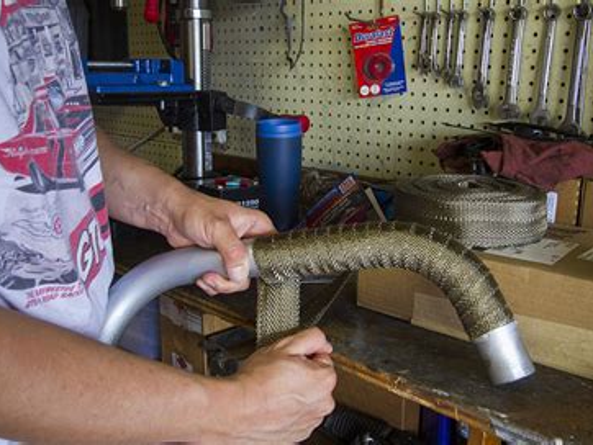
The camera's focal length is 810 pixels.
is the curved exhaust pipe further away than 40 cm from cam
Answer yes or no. yes
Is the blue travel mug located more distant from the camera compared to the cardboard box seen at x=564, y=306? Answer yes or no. yes
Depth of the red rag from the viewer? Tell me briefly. 105.8 cm, roughly.
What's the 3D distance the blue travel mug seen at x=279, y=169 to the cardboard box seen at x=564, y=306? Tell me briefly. Looks like 57.8 cm.
